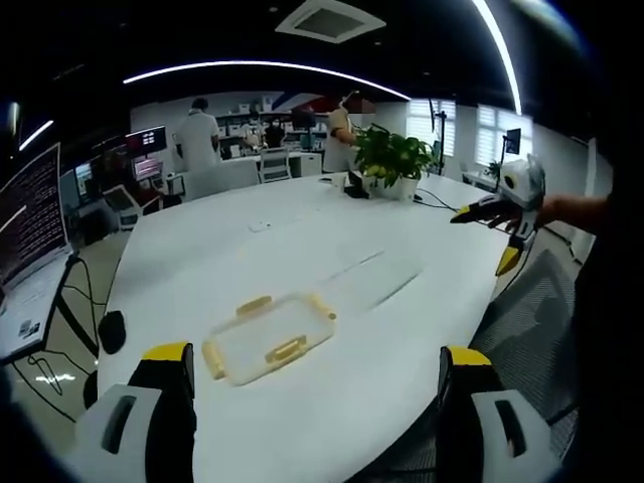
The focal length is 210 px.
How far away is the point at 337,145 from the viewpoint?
1.651 meters

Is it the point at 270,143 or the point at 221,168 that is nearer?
the point at 221,168

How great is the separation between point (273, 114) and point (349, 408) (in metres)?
6.057

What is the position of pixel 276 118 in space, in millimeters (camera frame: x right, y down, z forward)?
(-1130, -3485, 4842)

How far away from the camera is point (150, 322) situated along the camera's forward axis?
281 mm

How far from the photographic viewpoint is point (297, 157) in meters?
3.303

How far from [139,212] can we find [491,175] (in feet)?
16.335

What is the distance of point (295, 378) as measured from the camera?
0.230 metres

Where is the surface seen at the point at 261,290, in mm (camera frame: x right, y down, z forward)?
(-106, 76, 378)

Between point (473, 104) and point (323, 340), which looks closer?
point (323, 340)

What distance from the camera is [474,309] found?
313mm

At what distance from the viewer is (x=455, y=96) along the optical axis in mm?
3571

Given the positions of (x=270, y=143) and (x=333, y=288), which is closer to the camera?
(x=333, y=288)

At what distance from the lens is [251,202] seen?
85.5 centimetres

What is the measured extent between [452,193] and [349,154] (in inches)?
35.69

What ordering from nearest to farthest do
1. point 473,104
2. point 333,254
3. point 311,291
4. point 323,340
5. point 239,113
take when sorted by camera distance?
1. point 323,340
2. point 311,291
3. point 333,254
4. point 473,104
5. point 239,113

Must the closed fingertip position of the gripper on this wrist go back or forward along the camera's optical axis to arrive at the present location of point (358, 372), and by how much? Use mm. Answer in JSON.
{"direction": "forward", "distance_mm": 112}

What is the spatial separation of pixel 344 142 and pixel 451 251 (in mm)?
1366

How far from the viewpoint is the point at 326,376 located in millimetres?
233

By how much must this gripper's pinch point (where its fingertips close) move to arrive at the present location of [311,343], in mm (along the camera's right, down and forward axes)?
(-7, 82, 154)

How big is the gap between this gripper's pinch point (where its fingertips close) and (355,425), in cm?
15.8

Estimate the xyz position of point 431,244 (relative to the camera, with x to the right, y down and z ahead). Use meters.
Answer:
(0.315, -0.014, 0.538)

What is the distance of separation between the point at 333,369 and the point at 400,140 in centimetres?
84.9

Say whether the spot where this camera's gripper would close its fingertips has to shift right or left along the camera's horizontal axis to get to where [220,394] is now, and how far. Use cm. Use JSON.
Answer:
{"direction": "left", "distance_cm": 11.8}

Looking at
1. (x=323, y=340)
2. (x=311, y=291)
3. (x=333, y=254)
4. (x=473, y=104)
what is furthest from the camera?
(x=473, y=104)

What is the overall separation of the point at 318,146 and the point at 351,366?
5.050 m

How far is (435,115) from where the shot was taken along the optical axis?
1.728 m
